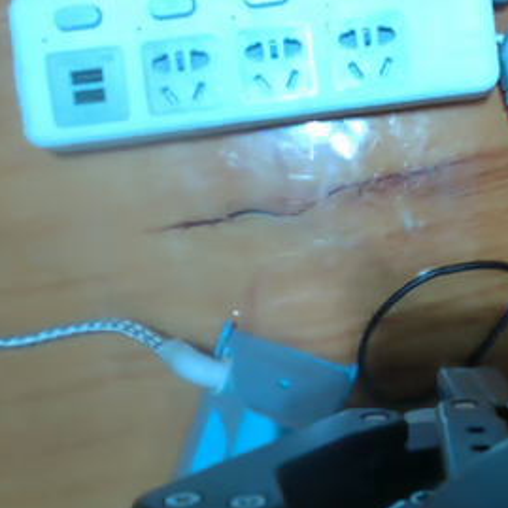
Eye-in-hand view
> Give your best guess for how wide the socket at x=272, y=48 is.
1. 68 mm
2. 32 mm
2
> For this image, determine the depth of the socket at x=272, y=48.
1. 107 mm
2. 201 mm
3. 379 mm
3
